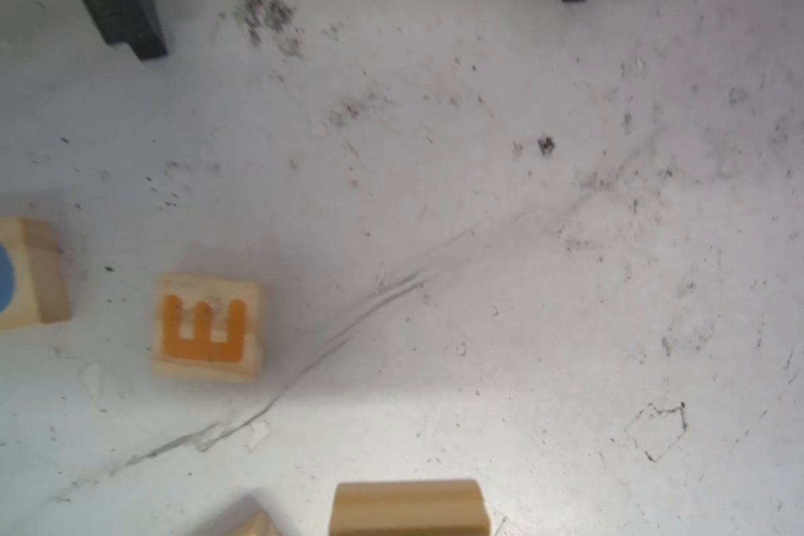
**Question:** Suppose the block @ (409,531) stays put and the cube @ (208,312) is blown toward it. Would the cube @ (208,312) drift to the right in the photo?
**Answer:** Yes

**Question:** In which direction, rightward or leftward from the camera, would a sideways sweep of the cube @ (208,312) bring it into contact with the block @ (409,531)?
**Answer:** Rightward

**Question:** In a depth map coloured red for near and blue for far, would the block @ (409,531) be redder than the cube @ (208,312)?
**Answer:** Yes

